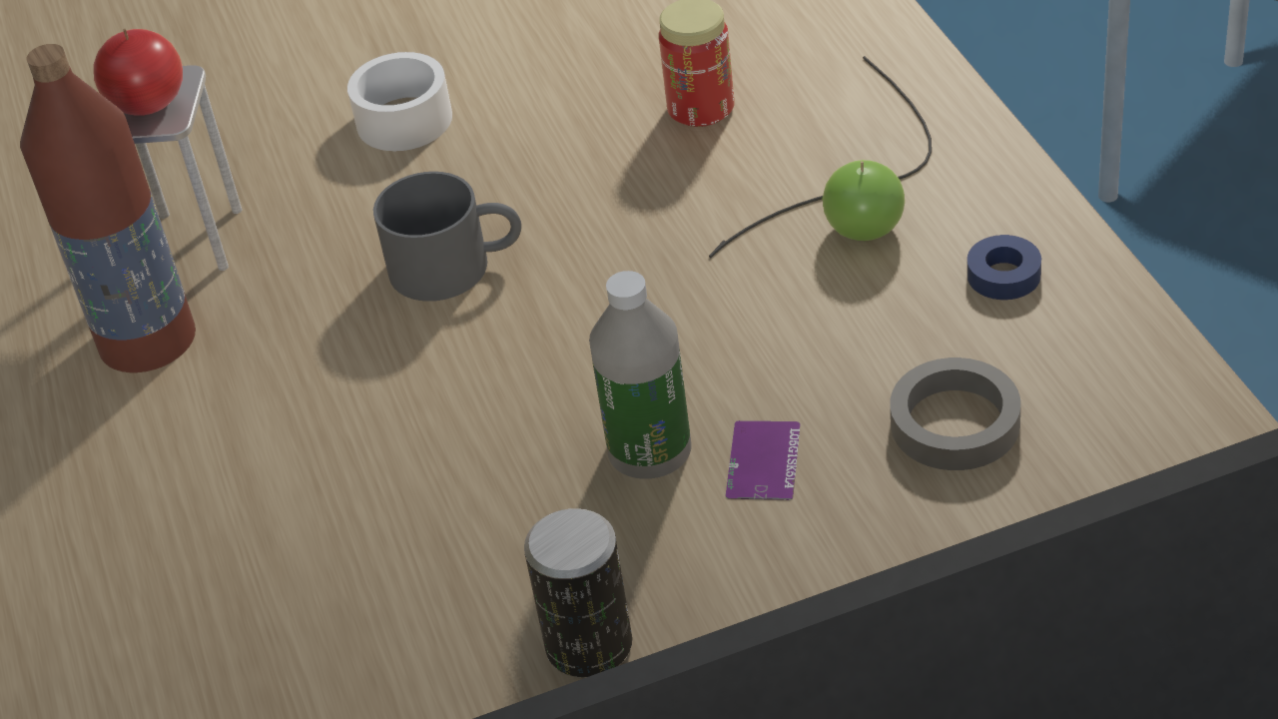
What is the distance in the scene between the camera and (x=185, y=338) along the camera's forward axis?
1913 mm

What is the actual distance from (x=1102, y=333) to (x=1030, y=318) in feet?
0.203

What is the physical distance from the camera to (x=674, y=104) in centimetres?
206.1

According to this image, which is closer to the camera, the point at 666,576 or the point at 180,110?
the point at 666,576

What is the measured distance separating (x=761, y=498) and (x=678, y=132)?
484 millimetres

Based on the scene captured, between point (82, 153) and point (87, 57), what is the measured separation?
1.832 ft

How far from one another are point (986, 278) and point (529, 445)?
41.7 cm

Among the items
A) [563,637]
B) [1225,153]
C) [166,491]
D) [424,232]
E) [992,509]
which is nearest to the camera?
[563,637]

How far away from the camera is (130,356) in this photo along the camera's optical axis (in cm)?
189.1

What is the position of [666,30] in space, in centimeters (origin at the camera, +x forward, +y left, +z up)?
(200.7, -2.5, 30.5)

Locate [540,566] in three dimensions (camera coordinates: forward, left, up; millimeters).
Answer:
(1534, 70, -147)

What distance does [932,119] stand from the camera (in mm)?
2045

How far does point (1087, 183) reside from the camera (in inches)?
125.41

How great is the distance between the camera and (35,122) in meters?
1.742

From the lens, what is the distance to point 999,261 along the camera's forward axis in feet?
6.199

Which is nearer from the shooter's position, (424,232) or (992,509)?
(992,509)

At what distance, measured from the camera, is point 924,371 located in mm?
1770
